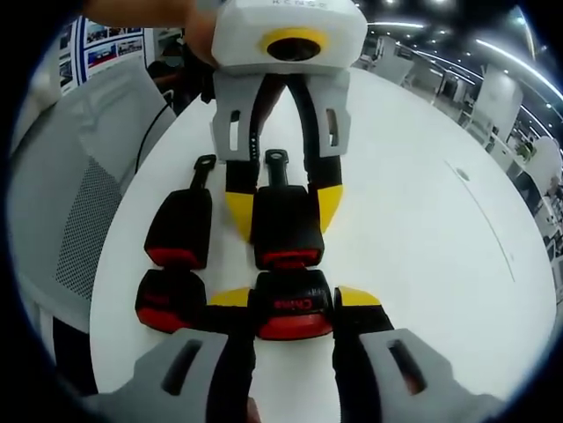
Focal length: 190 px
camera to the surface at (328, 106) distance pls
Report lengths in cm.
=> ~11.1 centimeters
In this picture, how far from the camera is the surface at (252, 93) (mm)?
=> ~96 millimeters
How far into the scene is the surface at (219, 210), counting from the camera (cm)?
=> ~19.2 centimeters
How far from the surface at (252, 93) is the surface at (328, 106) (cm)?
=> ~5.2 centimeters
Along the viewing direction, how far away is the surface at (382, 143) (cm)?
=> ~30.0 centimeters
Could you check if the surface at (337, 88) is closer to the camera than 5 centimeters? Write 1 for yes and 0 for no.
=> 0
